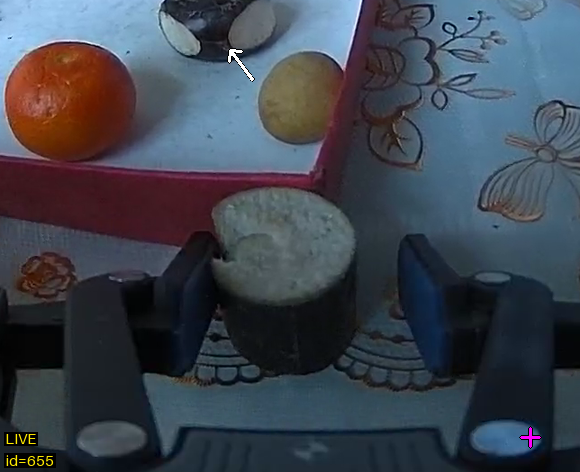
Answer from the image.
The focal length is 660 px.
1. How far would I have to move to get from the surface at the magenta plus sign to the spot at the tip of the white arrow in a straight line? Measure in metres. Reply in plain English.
As the crow flies, the surface at the magenta plus sign to the spot at the tip of the white arrow is 0.208 m.
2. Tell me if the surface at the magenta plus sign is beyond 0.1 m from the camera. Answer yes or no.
no
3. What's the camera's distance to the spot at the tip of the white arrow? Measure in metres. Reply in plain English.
From where the picture was taken, the spot at the tip of the white arrow is about 0.244 m away.
